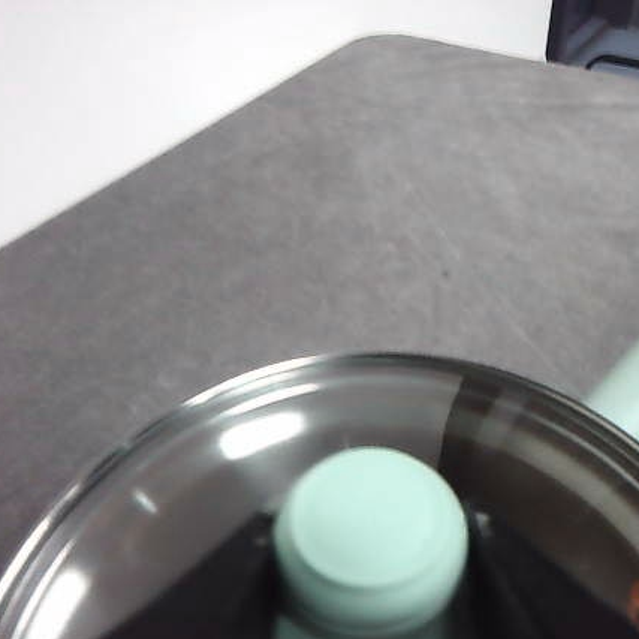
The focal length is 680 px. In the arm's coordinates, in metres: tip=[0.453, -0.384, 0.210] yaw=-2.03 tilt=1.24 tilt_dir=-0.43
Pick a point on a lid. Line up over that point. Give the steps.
Lid: at (379, 494)
Going straight down, the gripper lands at: (380, 523)
Error right in the image ≈ 0.002 m
Error up in the image ≈ -0.008 m, ignoring height (the point only appears above the landing spot because of the viewpoint)
Image right, in the arm's axes = (cos(yaw), sin(yaw)) = (cos(-2.03), sin(-2.03)) = (-0.443, -0.896)
Image up, in the arm's axes = (-sin(yaw), cos(yaw)) = (0.896, -0.443)
Move = error right · image right + error up · image up = 0.002 · (-0.443, -0.896) + (-0.008) · (0.896, -0.443) = (-0.008, 0.002) m
Target = tip + move = (0.453, -0.384) + (-0.008, 0.002) = (0.445, -0.382) m
Length of the move = √((-0.008)² + 0.002²) = 0.008 m
Lined up already (within 0.02 m)? 0.008 < 0.02, so yes
